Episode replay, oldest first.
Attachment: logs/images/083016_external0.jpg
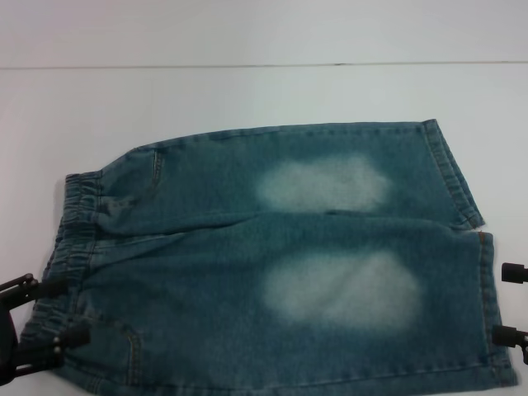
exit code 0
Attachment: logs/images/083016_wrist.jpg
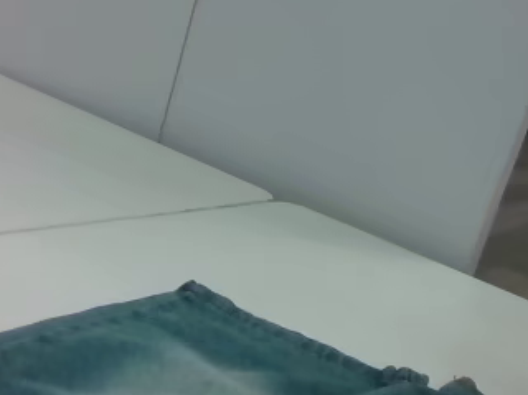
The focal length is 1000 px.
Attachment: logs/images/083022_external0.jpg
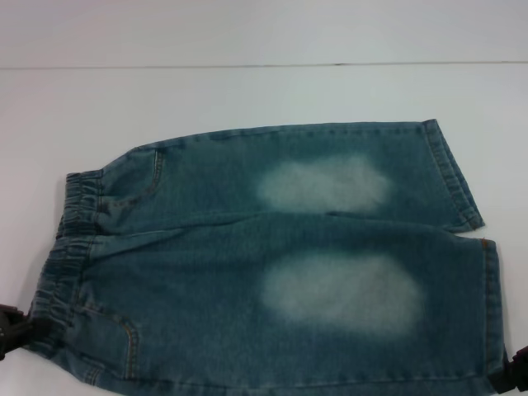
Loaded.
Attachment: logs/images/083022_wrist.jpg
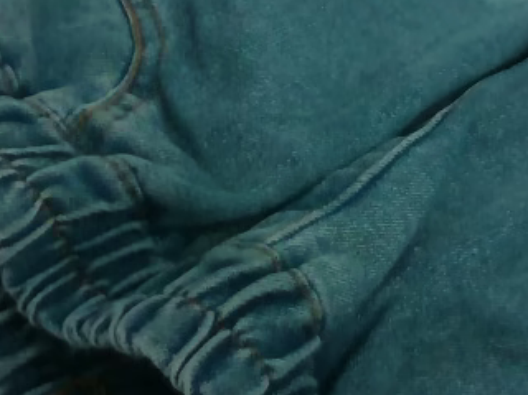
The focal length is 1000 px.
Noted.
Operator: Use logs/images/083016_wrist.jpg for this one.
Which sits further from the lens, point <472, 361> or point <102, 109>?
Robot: Looks like point <102, 109>.
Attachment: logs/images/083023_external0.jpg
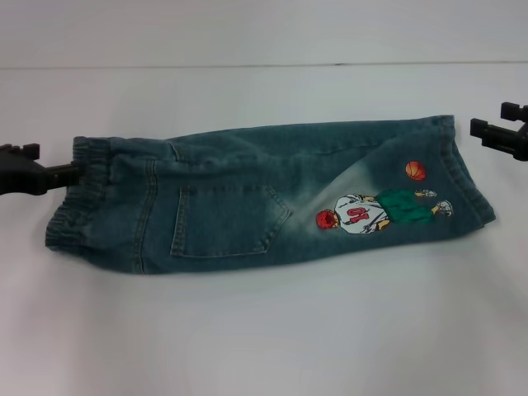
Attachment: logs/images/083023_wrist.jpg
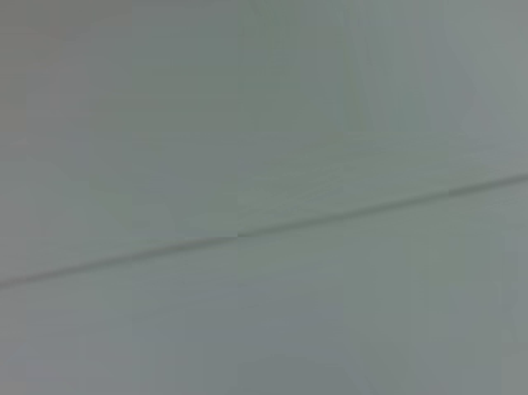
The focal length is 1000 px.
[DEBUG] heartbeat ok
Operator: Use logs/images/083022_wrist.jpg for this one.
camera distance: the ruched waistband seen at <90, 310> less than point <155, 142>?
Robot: Yep.
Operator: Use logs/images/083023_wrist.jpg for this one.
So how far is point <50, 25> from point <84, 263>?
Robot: It comes to 23.9 cm.
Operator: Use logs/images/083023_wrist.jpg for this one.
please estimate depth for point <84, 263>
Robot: That's 41.5 cm.
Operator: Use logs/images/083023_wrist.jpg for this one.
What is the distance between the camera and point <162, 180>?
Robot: 47.5 cm or so.
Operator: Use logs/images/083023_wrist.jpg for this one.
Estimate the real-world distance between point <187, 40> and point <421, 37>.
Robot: 15.5 cm
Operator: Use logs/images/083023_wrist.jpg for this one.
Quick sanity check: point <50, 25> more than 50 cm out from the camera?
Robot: Yep.
